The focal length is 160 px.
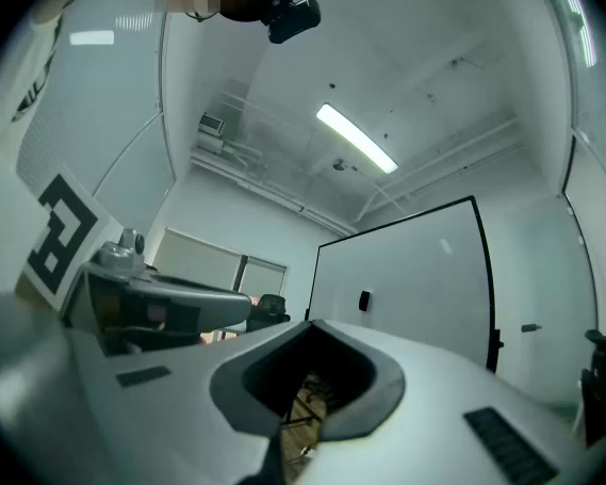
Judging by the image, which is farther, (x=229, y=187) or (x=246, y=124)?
(x=229, y=187)

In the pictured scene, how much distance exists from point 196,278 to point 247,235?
1.12m

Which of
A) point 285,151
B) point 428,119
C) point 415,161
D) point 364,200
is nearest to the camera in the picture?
point 428,119

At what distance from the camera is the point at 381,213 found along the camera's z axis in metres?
2.92

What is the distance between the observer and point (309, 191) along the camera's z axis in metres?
3.05

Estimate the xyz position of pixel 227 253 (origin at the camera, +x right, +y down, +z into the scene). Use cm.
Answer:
(-127.7, 18.1, 257.6)

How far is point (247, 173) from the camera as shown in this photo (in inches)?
92.26

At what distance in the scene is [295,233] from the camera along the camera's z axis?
316.7cm

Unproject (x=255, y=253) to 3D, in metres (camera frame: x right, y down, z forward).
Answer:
(-0.841, 0.187, 2.756)

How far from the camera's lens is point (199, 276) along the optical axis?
2.32 metres

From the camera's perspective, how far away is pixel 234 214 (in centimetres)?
267.8

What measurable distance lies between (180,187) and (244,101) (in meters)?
1.68

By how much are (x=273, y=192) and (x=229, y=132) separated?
1350 mm

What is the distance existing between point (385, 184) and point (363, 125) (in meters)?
1.17

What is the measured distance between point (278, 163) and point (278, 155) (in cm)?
16.2

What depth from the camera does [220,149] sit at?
2.10 m

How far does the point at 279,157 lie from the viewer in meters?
2.71

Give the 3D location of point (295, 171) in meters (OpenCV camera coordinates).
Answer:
(-0.147, -1.359, 2.904)

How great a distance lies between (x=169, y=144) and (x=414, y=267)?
240.9cm

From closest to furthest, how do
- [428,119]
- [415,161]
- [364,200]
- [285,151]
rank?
[428,119] → [415,161] → [285,151] → [364,200]

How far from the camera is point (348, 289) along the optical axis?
3.179 feet

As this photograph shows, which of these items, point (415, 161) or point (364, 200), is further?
point (364, 200)

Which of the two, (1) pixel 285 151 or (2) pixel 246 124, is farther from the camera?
(1) pixel 285 151
